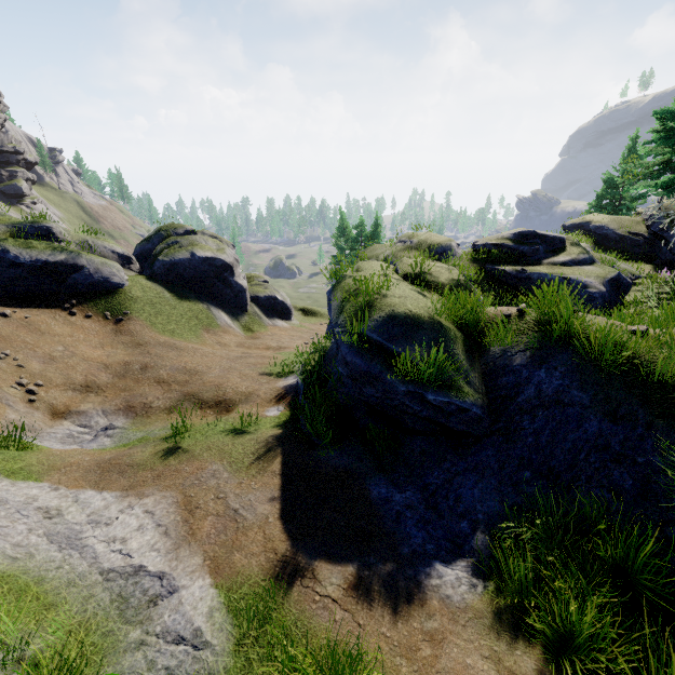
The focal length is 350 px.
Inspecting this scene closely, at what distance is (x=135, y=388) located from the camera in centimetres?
1192

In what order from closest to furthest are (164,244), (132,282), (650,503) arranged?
(650,503), (132,282), (164,244)

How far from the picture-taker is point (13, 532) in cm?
516

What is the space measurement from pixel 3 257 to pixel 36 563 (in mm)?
13527

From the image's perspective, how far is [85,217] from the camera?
7323cm

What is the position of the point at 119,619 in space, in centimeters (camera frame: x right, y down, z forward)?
(-276, 358, 440)

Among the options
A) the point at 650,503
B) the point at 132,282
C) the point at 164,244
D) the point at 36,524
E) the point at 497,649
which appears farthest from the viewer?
the point at 164,244

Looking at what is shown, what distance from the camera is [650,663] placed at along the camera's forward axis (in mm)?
3469

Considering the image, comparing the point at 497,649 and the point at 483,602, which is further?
the point at 483,602

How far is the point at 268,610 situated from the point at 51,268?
16057 mm

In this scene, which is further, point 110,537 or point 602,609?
point 110,537

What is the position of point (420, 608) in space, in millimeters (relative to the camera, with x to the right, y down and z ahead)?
(1071, 3475, 4432)

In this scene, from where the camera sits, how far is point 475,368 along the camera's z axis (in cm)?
672

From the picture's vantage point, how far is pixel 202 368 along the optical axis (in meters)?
13.7

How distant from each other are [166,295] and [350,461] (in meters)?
15.2

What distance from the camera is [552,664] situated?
3.82 meters

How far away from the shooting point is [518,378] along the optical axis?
6203mm

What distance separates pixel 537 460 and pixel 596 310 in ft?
26.9

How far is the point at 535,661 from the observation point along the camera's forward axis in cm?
386

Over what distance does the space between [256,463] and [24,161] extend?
74.2m

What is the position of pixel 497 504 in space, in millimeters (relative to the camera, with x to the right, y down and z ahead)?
(2595, 2712, 5595)

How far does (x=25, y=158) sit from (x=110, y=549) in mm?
74448
